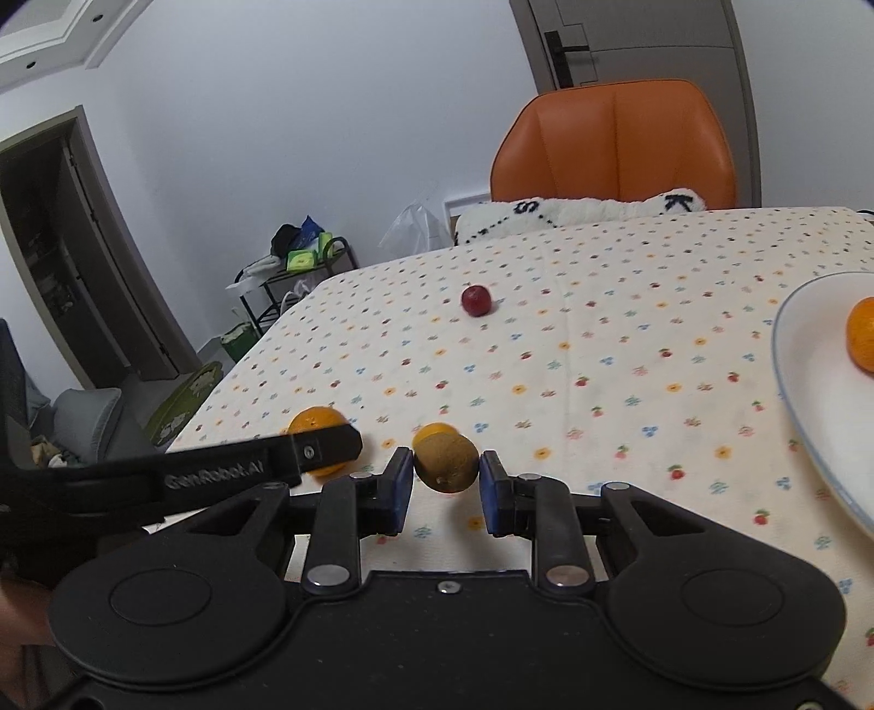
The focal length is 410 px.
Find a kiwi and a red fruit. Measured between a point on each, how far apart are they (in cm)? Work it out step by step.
Kiwi: pixel (447, 459), depth: about 13.5 cm
Red fruit: pixel (474, 296), depth: about 31.0 cm
Gap in the image plane: about 8.5 cm
Depth gap = 31.0 - 13.5 = 17.5 cm
Distance = sqrt(gap in the image plane^2 + depth gap^2) = sqrt(8.5^2 + 17.5^2) = 19.5 cm
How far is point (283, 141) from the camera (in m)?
1.571
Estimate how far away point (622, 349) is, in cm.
22.9
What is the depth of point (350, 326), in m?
0.372
